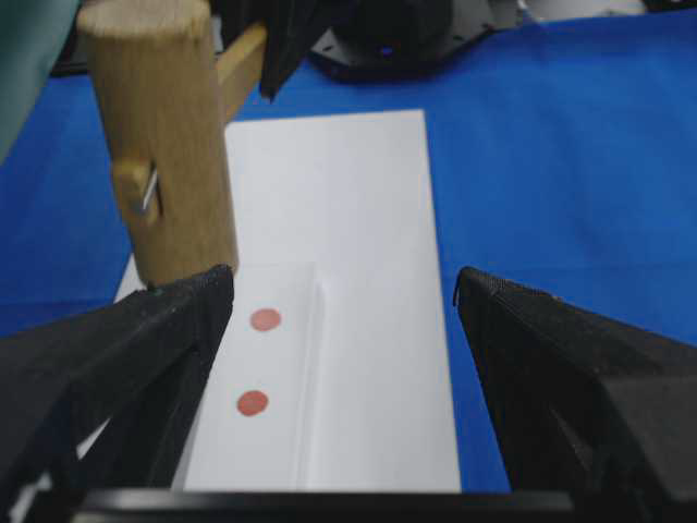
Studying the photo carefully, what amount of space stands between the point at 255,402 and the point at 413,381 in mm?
90

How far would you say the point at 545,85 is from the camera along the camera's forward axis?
0.604 metres

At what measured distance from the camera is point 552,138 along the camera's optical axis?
0.549 meters

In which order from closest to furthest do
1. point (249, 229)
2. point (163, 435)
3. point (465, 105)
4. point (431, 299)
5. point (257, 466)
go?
point (163, 435), point (257, 466), point (431, 299), point (249, 229), point (465, 105)

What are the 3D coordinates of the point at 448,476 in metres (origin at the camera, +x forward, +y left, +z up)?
(0.347, -0.056, -0.110)

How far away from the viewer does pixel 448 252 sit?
0.469 meters

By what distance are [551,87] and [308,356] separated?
0.354m

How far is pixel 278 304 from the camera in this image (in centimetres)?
42.1

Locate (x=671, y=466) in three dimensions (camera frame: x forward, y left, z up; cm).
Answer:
(8.7, -4.2, -2.7)

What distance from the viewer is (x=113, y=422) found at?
13.1cm

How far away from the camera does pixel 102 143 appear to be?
610 mm

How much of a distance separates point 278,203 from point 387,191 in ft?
0.270

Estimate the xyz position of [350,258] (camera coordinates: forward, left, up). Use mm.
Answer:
(470, -9, -1)

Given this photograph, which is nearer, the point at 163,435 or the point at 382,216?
the point at 163,435

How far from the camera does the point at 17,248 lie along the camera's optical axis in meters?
0.517

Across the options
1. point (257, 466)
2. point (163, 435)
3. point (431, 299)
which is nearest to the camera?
point (163, 435)

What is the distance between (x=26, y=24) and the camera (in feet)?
2.251

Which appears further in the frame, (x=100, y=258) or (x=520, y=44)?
(x=520, y=44)

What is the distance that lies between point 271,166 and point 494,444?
0.960 feet

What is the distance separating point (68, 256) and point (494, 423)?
0.434 metres

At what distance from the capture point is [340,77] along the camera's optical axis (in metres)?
0.650

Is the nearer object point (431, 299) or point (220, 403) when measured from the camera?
point (220, 403)

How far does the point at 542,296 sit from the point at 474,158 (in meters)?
0.421
